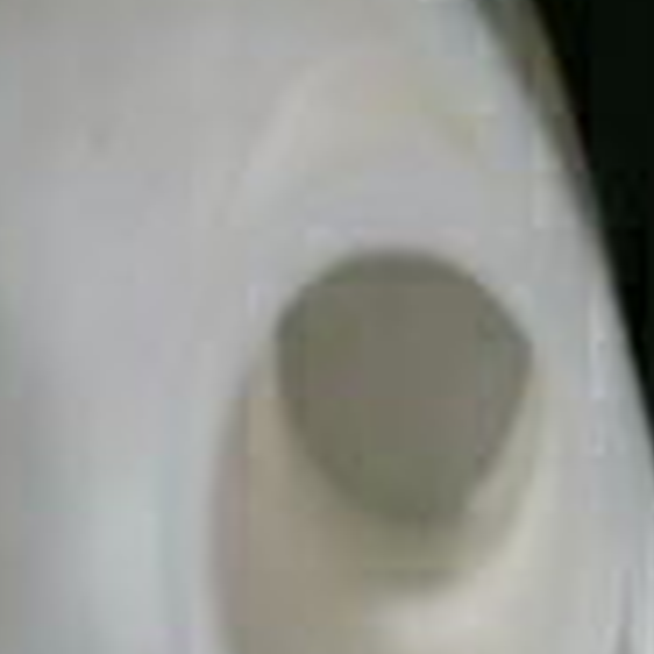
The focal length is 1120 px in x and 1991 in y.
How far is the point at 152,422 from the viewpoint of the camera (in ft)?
0.32

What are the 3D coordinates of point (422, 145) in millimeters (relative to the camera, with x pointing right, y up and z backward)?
(6, 7, -72)

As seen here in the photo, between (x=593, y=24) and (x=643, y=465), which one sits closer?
(x=643, y=465)

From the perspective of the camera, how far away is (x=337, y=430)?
4.02 inches

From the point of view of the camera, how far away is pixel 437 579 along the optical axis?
0.321 feet

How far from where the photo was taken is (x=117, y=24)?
3.62 inches

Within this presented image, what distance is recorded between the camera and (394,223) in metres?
0.07

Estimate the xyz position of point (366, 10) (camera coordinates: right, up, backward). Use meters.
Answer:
(0.003, 0.014, -0.087)

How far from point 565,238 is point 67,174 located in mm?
43

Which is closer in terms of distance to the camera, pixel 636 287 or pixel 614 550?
pixel 614 550

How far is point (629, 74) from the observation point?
0.10m

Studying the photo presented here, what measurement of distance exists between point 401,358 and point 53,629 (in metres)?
0.03

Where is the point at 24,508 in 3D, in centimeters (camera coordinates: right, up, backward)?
(-2.6, -0.9, -10.1)

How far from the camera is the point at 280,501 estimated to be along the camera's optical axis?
9.4cm

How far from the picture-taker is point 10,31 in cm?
9.3

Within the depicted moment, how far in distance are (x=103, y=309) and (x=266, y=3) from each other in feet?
0.07

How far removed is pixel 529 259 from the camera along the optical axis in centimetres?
7.1

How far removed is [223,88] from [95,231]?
0.043 ft

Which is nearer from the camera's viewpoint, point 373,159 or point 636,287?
point 373,159
